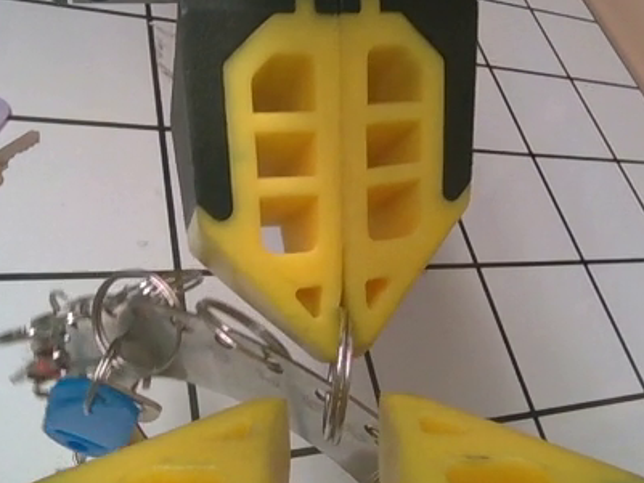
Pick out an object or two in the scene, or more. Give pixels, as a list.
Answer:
- blue tag (85, 416)

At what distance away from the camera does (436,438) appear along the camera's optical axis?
7.7 centimetres

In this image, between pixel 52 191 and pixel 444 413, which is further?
pixel 52 191

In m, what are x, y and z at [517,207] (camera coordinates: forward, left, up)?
(0.473, -0.146, 0.026)

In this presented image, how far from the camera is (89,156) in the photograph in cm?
35.5

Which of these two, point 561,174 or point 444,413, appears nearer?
point 444,413

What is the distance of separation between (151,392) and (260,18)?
0.786ft

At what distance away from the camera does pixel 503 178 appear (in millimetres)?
485

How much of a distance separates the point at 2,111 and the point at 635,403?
0.43 m

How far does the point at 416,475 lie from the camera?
0.07 m

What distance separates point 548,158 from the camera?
52.1 centimetres

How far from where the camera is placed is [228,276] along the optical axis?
4.46 inches

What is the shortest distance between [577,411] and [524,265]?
10.2cm

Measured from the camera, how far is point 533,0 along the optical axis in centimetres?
66.0

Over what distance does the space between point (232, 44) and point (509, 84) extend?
50.5cm

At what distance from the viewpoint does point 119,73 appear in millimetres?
394

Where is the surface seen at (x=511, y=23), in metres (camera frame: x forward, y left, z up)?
(0.617, -0.189, 0.218)

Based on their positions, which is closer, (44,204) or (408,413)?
(408,413)
